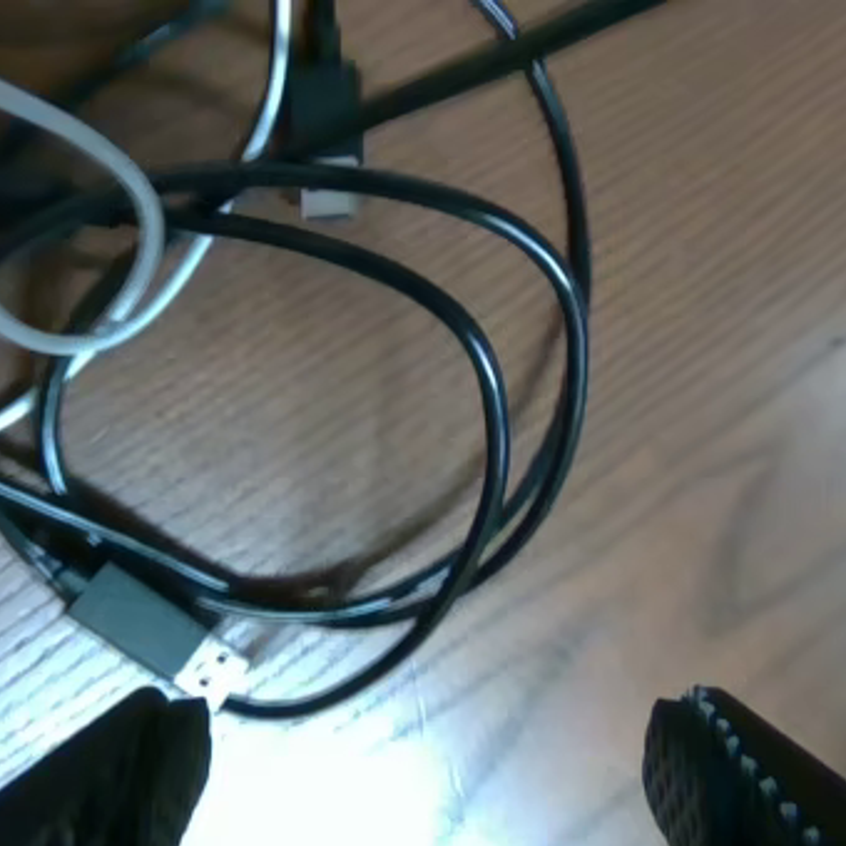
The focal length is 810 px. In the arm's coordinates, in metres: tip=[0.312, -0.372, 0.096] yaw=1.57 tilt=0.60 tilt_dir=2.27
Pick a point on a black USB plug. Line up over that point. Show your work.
Black USB plug: pixel (125, 613)
Spot straight below the gripper: (222, 556)
Error right in the picture ≈ -0.023 m
Error up in the picture ≈ -0.008 m
Picture right, in the arm's axes = (cos(yaw), sin(yaw)) = (cos(1.57), sin(1.57)) = (0.001, 1.000)
Picture up, in the arm's axes = (-sin(yaw), cos(yaw)) = (-1.000, 0.001)
Move = error right * picture right + error up * picture up = -0.023 * (0.001, 1.000) + (-0.008) * (-1.000, 0.001) = (0.008, -0.023) m
Goal = tip + move = (0.312, -0.372) + (0.008, -0.023) = (0.320, -0.395) m
Distance to move = sqrt(0.008^2 + (-0.023)^2) = 0.024 m
Already lined up (within 0.02 m)? 0.024 >= 0.02, so no
